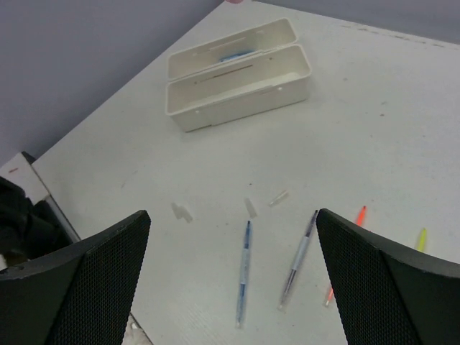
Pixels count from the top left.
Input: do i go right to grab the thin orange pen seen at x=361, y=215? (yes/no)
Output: Yes
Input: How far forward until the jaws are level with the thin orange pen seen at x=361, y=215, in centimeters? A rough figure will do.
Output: Roughly 13 cm
